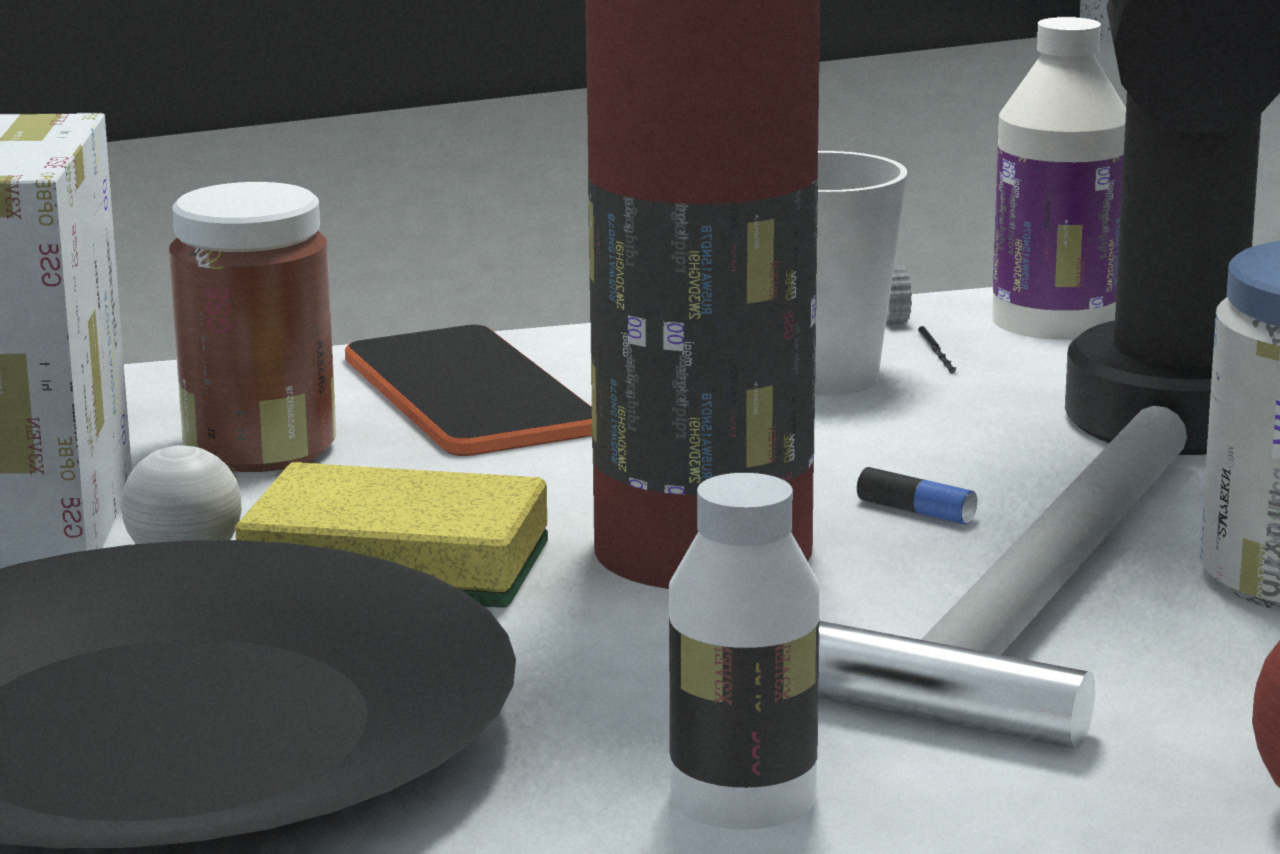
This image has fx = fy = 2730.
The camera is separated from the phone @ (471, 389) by 1260 mm.
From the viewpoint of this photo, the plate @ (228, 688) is 970 mm away.
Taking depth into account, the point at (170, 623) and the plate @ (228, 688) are 58 mm apart.
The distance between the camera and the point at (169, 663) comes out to 990 mm.
